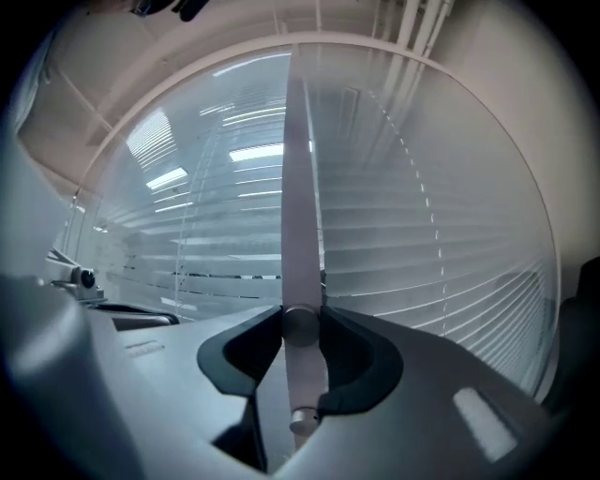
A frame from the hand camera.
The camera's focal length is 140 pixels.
How far away from the viewer does the spot at pixel (273,314) sit?
(A) 88 mm
(B) 179 mm
Answer: (A) 88 mm
How far away does the thin pale blind wand at (303,365) sit from the point where this was shot?
(A) 54 mm
(B) 163 mm
(C) 94 mm
(D) 282 mm
Answer: (C) 94 mm
please estimate depth for the spot at pixel (225,233)
(A) 288 mm
(B) 172 mm
Answer: (B) 172 mm
What distance separates the spot at pixel (294,276) from the thin pale blind wand at (303,365)?
(A) 39 mm
(B) 78 mm
Answer: (B) 78 mm
